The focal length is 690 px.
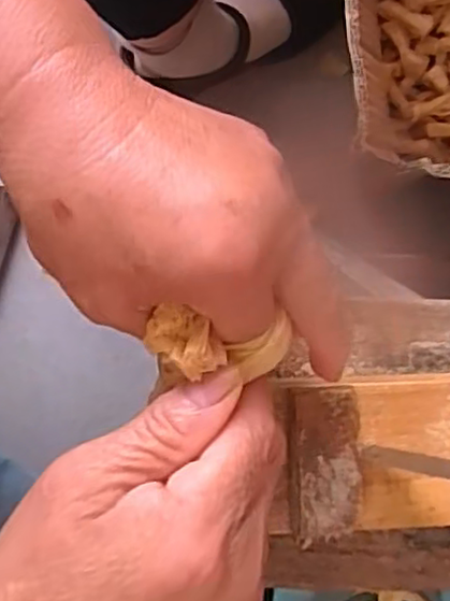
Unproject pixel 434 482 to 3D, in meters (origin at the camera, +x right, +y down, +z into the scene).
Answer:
(0.091, 0.075, 0.311)

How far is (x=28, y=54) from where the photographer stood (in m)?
0.20

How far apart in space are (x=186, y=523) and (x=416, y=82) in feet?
1.58

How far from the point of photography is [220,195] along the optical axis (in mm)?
203

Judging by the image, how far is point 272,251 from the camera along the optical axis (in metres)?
0.21

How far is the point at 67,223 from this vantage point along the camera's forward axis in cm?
20.7

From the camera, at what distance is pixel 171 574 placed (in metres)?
0.22

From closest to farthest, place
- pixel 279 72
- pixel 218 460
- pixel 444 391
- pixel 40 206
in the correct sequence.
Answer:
pixel 40 206, pixel 218 460, pixel 444 391, pixel 279 72

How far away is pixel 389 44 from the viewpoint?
0.57 metres

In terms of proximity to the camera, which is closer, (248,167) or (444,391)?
(248,167)

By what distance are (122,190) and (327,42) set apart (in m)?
0.52

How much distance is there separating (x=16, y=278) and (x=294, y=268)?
514 millimetres

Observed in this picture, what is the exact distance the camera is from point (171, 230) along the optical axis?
0.657ft

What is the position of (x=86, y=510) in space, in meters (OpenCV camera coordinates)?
(-0.037, 0.056, 0.224)

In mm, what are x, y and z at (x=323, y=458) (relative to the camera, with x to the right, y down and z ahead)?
(42, 62, 302)

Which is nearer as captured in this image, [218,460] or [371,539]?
[218,460]

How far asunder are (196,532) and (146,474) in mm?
24

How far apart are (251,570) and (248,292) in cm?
8.4

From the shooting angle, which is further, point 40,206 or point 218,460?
point 218,460

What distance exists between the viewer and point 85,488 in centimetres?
22.5

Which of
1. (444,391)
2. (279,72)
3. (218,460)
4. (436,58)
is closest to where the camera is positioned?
(218,460)

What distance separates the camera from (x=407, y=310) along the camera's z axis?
0.33 metres

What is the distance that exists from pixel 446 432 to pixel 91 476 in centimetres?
15.7
